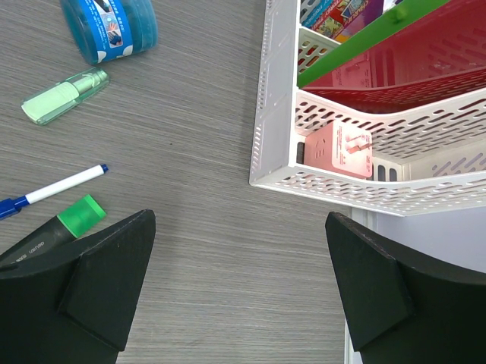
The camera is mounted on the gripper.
To grasp the green folder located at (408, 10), the jaws have to slide right.
Measured left/right from the fingertips, the white lattice rack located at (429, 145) sits 9.6 inches to the right.
In the gripper's forward direction, the gap from the tips to the white lattice rack measures 7.9 inches.
